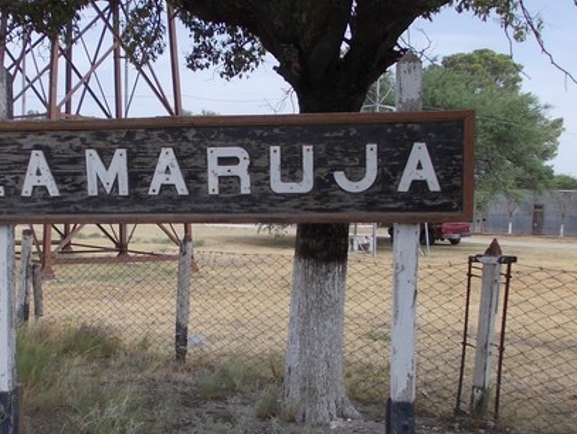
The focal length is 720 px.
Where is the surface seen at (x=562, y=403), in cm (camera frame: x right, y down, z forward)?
(229, 157, 616)

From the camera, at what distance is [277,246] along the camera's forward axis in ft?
104

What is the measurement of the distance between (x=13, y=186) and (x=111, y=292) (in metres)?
9.73

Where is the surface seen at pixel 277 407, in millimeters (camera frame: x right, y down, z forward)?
(-82, 1370, 5091)

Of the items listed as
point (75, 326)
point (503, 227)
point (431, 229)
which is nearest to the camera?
point (75, 326)

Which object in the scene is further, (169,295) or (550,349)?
(169,295)

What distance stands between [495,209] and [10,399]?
58.0m

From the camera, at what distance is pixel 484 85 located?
146 ft

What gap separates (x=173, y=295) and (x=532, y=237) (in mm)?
44773

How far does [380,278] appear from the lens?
18.1 metres

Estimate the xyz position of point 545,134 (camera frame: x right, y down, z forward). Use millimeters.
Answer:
(12117, -3883, 35606)

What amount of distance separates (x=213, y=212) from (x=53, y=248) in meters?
13.7

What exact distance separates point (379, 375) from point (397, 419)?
2.78 meters

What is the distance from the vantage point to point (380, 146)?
401cm

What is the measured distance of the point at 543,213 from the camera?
5770 cm

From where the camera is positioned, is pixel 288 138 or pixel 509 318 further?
pixel 509 318

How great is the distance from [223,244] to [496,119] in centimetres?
1383

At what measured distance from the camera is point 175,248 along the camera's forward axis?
2543cm

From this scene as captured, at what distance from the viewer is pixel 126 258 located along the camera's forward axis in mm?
15938

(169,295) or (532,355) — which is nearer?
(532,355)

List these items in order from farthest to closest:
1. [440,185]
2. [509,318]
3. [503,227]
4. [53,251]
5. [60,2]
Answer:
[503,227] → [53,251] → [509,318] → [60,2] → [440,185]

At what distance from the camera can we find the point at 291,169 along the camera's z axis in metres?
4.03

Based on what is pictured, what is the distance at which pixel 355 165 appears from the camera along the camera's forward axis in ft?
13.1
